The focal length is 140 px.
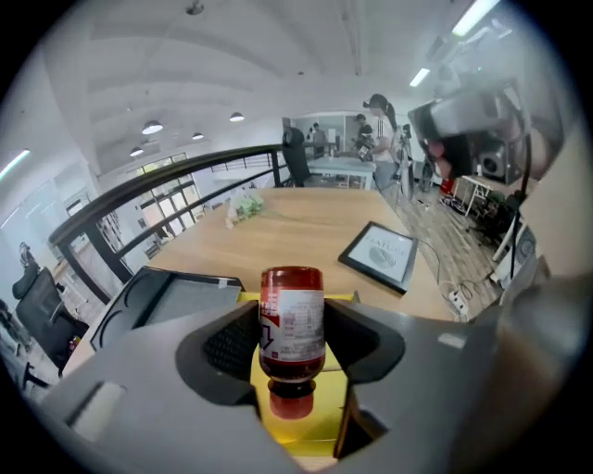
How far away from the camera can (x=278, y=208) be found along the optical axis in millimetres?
573

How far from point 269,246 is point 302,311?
0.308 m

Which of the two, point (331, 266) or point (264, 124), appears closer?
point (331, 266)

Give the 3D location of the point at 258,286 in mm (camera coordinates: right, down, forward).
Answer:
(-70, 106, 274)

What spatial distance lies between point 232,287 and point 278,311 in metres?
0.154

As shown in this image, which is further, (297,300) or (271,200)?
(271,200)

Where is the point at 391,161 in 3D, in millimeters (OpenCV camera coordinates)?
(1133, -854, 1306)

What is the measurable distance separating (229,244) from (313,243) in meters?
0.250

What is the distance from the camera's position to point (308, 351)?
0.074 m

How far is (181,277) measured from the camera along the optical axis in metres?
0.211

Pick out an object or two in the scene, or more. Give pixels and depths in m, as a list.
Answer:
- small bottle [291, 324]: 0.076 m

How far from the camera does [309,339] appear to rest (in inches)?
2.95

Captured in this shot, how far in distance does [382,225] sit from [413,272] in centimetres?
17.9

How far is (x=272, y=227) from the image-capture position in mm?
456

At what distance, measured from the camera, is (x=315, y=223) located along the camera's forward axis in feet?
1.485

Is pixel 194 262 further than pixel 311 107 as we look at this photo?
No

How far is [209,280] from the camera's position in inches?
8.06

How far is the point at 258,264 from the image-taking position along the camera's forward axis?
1.070 feet
